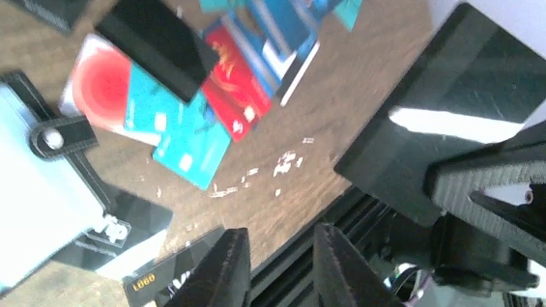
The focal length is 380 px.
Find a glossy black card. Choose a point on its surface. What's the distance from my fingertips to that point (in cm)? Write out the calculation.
Where the fingertips would meet: pixel (282, 249), depth ~ 9.5 cm
Glossy black card: pixel (468, 94), depth ~ 15.0 cm
Ahead = object depth - fingertip depth = 15.0 - 9.5 = 5.5 cm
Right of the fingertips ~ 7.4 cm
Down from the fingertips ~ -4.2 cm
Straight-line distance = sqrt(ahead**2 + right**2 + down**2) = sqrt(5.5**2 + 7.4**2 + (-4.2)**2) = 10.1 cm
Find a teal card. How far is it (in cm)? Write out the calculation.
Pixel: (193, 146)
Edges: (177, 173), (213, 116)
Size in pixels = sqrt((213 - 177)**2 + (173 - 116)**2) = 67 px
True size ~ 5.4 cm
Depth = focal length * true size / size in pixels = 380 * 5.4 / 67 = 30.6 cm
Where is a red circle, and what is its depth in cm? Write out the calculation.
Pixel: (100, 79)
Edges: (96, 125), (104, 50)
Size in pixels = sqrt((104 - 96)**2 + (125 - 50)**2) = 75 px
True size ~ 5.1 cm
Depth = focal length * true size / size in pixels = 380 * 5.1 / 75 = 25.8 cm
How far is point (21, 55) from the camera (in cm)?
22.3
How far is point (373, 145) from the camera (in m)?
0.160
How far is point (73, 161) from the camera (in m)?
0.232
